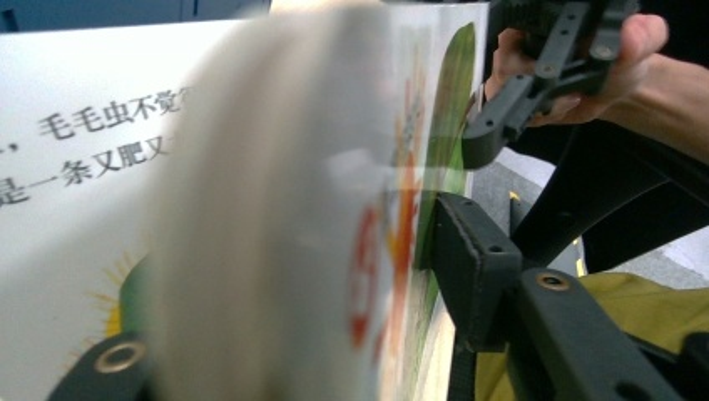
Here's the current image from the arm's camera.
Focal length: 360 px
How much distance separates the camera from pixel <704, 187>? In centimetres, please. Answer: 31.9 cm.
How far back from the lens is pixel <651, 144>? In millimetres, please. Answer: 328 mm.
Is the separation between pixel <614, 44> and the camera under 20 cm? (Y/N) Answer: Y.
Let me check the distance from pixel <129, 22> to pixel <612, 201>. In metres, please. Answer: 0.457 m.
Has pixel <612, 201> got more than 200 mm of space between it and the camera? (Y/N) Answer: Y.
